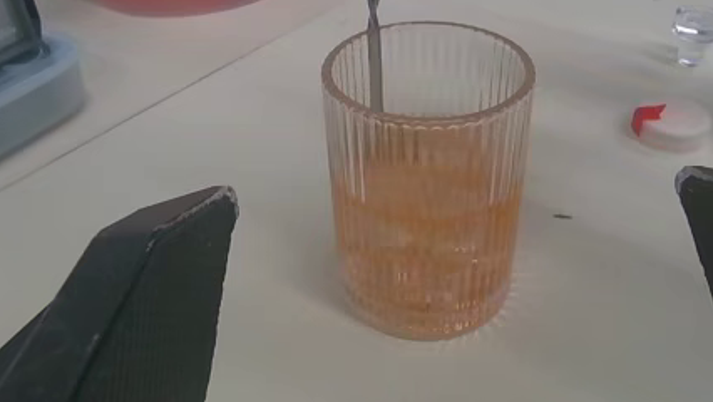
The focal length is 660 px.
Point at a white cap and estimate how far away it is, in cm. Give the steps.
Location: (675, 126)
Edges: (631, 125), (712, 125)
Apparent span = 712 - 631 = 81 px
True span ≈ 3.9 cm
Distance from the camera = focal length × true span / apparent span = 660 × 3.9 / 81 = 31.8 cm
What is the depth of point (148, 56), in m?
0.410
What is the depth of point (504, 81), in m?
0.226
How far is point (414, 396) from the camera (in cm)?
20.6
